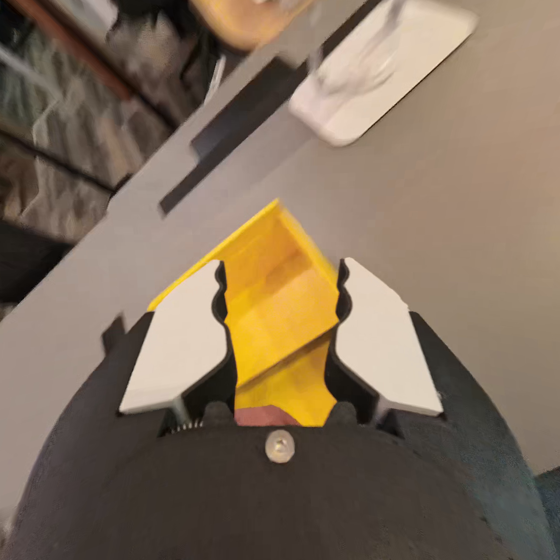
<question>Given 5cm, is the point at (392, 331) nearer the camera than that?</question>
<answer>No.</answer>
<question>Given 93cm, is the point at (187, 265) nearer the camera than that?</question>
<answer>Yes.</answer>
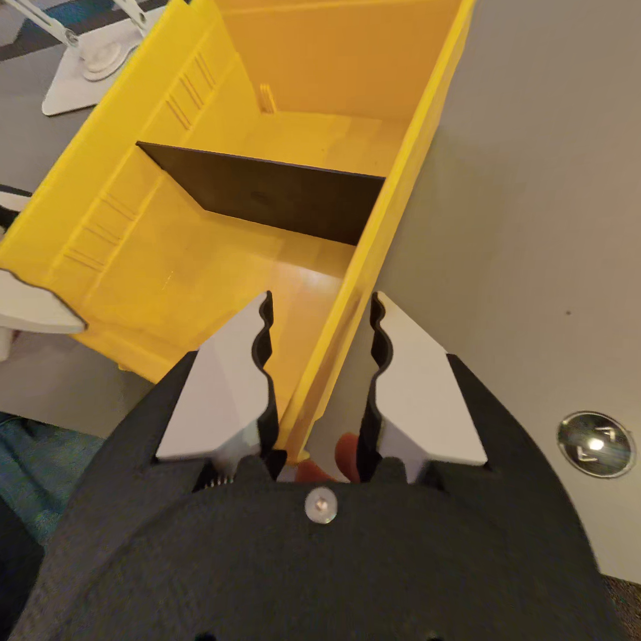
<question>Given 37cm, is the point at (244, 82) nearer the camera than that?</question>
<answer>Yes.</answer>
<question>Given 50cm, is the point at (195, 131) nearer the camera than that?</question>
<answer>Yes.</answer>
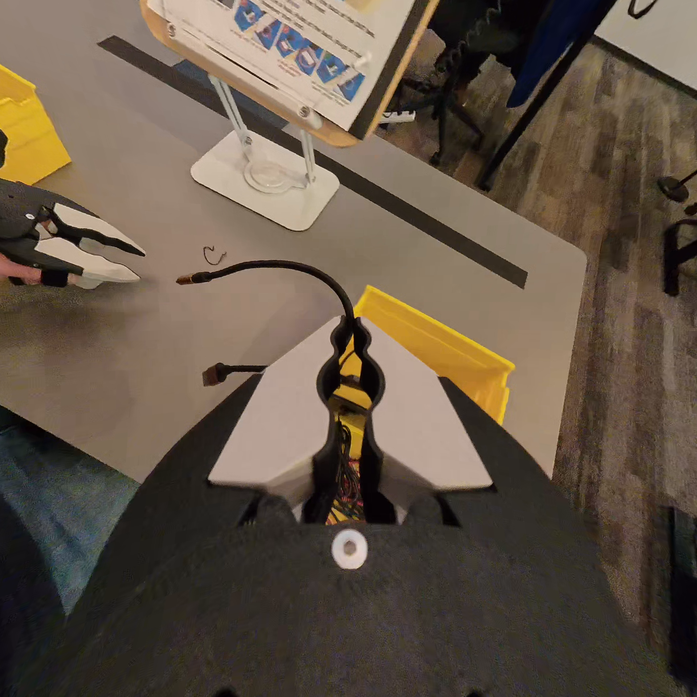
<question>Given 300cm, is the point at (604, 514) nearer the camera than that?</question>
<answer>Yes.</answer>
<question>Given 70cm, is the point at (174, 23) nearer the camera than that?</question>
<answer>Yes.</answer>
